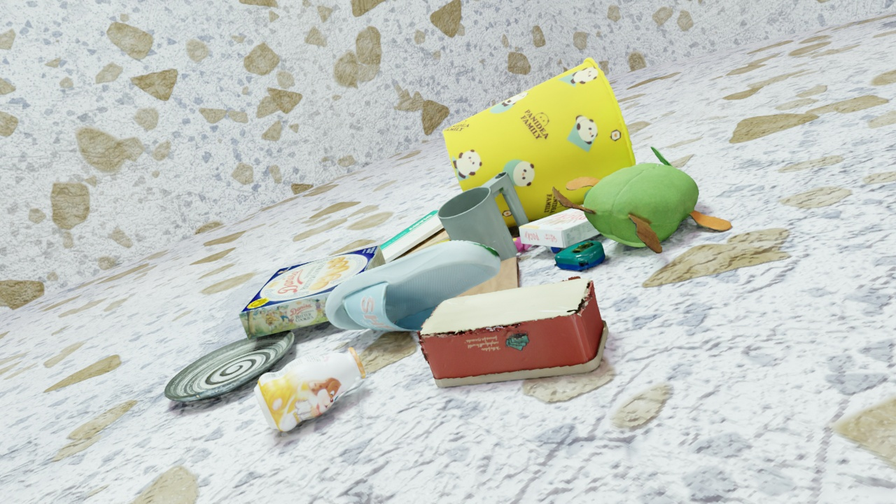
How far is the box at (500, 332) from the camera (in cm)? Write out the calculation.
Edges: (422, 351), (604, 321)
Physical size ≈ 17.9 cm
Apparent size = √((604 − 422)² + (351 − 321)²) = 184 px
Focal length ≈ 640 px
Distance = focal length × physical size ÷ apparent size = 640 × 17.9 ÷ 184 = 62.3 cm
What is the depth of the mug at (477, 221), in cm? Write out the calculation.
Edges: (451, 239), (521, 203)
Physical size ≈ 11.3 cm
Apparent size = √((521 − 451)² + (239 − 203)²) = 79 px
Distance = focal length × physical size ÷ apparent size = 640 × 11.3 ÷ 79 = 91.5 cm
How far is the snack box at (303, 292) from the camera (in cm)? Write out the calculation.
Edges: (254, 296), (384, 263)
Physical size ≈ 20.1 cm
Apparent size = √((384 − 254)² + (296 − 263)²) = 134 px
Distance = focal length × physical size ÷ apparent size = 640 × 20.1 ÷ 134 = 96.0 cm
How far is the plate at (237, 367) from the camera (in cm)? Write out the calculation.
Edges: (167, 398), (294, 335)
Physical size ≈ 18.9 cm
Apparent size = √((294 − 167)² + (398 − 335)²) = 142 px
Distance = focal length × physical size ÷ apparent size = 640 × 18.9 ÷ 142 = 85.2 cm
